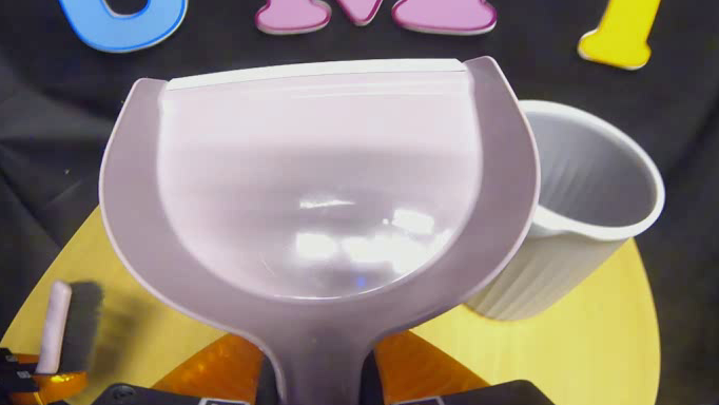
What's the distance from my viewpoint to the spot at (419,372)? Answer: Approximately 97 mm.
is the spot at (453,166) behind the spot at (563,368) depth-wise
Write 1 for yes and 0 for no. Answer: 0
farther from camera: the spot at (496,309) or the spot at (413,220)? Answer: The spot at (496,309).
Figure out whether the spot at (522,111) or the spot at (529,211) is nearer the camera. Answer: The spot at (529,211).
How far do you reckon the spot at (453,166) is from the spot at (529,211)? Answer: Approximately 52 mm.
